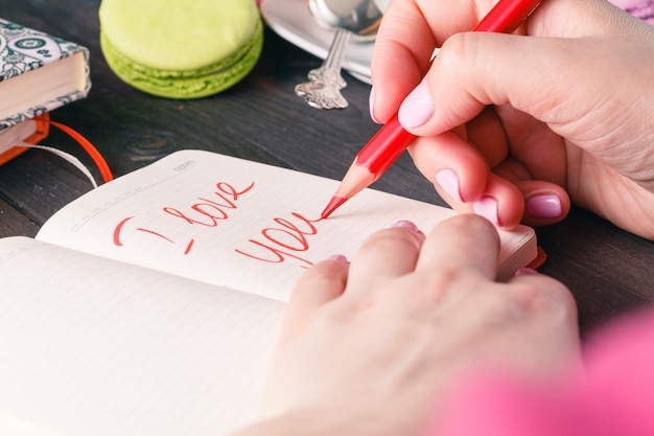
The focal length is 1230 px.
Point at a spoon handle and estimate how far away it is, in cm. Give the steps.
Location: (327, 77)
Opposite edges: (317, 107), (345, 29)
Apparent span = sqrt((345 - 317)^2 + (107 - 29)^2) = 83 px
Actual span: about 2.6 cm
Distance from the camera = focal length * actual span / apparent span = 1230 * 2.6 / 83 = 38.5 cm
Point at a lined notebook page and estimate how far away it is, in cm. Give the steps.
Location: (233, 222)
Opposite edges: (53, 218), (530, 230)
Apparent span = sqrt((530 - 53)^2 + (230 - 218)^2) = 477 px
Actual span: about 11.5 cm
Distance from the camera = focal length * actual span / apparent span = 1230 * 11.5 / 477 = 29.7 cm
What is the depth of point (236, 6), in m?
0.392
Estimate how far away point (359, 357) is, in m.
0.233
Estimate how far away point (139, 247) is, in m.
0.286
